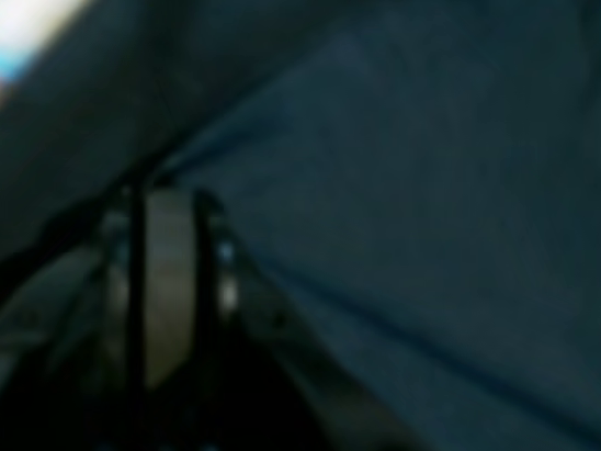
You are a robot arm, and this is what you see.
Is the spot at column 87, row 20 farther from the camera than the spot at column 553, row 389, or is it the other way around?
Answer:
The spot at column 553, row 389
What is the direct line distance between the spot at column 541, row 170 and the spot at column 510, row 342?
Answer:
45 mm
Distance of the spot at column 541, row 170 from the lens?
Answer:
171 mm
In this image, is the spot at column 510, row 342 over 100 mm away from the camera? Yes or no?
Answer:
Yes
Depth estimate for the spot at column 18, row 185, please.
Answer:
108 mm
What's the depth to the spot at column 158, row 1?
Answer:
124 mm
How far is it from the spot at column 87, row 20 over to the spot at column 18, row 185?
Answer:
38 mm
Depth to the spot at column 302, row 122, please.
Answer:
138 mm
